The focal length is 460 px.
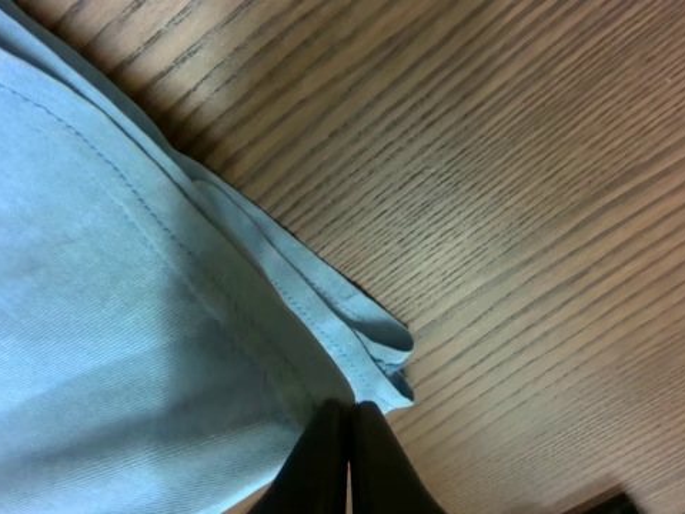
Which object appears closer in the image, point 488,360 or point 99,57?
point 99,57

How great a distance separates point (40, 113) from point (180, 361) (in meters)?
0.096

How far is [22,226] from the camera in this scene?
0.151m

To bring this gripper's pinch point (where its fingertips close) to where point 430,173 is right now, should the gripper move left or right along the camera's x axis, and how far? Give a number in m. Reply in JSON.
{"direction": "right", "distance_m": 0.030}

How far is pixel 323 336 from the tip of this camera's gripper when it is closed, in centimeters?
8.9

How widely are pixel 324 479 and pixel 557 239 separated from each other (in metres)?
0.152

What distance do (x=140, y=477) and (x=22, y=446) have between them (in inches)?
2.10

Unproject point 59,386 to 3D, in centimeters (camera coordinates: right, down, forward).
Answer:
(-11.2, 5.1, 18.3)

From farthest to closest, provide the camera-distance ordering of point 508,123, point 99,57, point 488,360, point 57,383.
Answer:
1. point 488,360
2. point 57,383
3. point 508,123
4. point 99,57

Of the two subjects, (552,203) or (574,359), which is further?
(574,359)

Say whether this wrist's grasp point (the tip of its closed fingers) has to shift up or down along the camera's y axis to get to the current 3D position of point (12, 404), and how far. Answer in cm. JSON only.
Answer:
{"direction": "down", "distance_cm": 2.5}

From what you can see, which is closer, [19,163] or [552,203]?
[19,163]

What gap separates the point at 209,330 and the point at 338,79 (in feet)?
0.325

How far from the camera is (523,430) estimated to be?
0.781 ft

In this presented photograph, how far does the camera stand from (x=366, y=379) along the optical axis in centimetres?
19.0

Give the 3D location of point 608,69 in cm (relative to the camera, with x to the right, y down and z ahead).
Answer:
(8.7, -6.1, 14.9)

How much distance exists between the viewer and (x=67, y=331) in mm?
172

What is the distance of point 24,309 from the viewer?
16.6 cm

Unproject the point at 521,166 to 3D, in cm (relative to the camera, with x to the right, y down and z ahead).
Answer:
(6.4, -3.2, 16.4)

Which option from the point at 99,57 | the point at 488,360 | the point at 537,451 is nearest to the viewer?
the point at 99,57

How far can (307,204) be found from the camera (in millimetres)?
162

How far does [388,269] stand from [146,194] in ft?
0.295

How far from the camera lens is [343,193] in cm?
16.2

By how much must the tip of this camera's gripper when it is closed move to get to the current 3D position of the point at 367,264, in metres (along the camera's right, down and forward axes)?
(0.009, -0.031, 0.083)

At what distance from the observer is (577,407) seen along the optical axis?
0.766 ft

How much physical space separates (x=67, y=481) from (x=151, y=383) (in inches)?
2.47

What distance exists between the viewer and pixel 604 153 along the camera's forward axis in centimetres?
16.4
